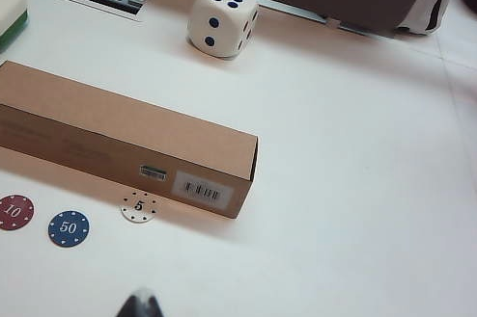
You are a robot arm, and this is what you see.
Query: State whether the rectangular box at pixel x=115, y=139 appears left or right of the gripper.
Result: left
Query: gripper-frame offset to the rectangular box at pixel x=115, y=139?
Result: left: 6.5 cm, down: 15.6 cm, forward: 30.0 cm
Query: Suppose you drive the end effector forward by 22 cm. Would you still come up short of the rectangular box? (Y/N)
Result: Y
